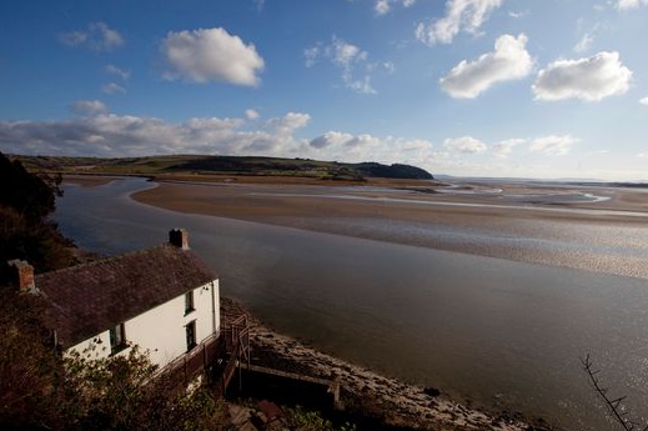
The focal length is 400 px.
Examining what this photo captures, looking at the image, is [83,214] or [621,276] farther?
[83,214]

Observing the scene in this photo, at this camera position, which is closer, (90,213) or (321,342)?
(321,342)

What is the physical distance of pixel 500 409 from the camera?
46.8ft

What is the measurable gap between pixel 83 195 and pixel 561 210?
80.8 metres

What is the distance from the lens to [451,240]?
37.0m

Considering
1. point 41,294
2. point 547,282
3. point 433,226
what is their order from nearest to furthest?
point 41,294, point 547,282, point 433,226

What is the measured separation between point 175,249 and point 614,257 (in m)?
32.1

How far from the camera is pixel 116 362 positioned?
847 cm

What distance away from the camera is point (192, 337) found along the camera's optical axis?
1586cm

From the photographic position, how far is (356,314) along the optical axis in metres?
21.0

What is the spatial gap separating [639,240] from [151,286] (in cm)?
4246

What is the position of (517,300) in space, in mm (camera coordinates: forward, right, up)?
(22597, 10986, -4827)

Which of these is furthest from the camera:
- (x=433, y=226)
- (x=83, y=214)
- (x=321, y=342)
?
(x=83, y=214)

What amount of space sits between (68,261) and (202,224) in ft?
71.6

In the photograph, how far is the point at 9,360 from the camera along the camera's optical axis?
6.97 metres

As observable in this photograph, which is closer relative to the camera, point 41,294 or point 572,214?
point 41,294

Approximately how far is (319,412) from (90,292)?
27.1 feet

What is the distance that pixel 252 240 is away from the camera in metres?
36.3

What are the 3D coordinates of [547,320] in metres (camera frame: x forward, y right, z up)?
(20.27, 11.41, -5.36)

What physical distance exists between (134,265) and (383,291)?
14009mm

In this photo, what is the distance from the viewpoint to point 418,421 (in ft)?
42.2

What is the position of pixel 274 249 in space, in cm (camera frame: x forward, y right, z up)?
(3324, -405, -277)

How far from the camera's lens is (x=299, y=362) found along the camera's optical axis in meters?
16.8
